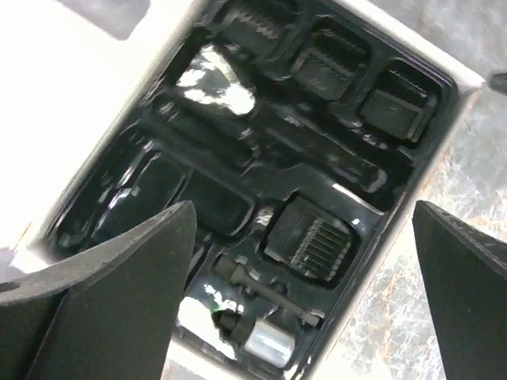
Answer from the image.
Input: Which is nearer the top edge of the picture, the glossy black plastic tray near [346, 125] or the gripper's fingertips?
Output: The glossy black plastic tray near [346, 125] is nearer the top of the picture than the gripper's fingertips.
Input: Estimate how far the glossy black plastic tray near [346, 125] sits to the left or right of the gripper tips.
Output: 3.0 cm to the right or so.
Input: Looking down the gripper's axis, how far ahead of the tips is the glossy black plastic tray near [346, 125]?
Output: 12.3 cm or so.
